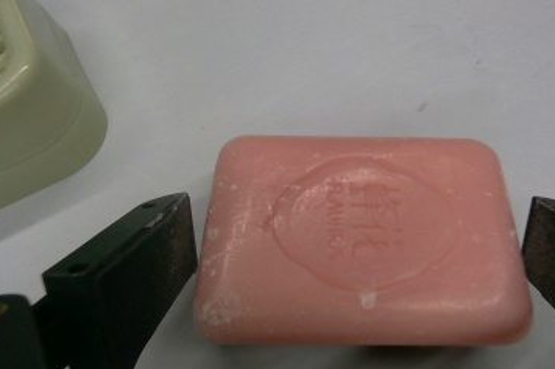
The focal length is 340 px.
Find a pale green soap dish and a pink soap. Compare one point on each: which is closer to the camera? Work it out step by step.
Pale green soap dish: at (49, 112), depth ≈ 9.8 cm
Pink soap: at (360, 253), depth ≈ 7.4 cm
Depths: 7.4 < 9.8
Closer to the camera: pink soap
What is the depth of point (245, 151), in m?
0.084
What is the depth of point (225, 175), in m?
0.082
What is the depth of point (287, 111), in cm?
12.7
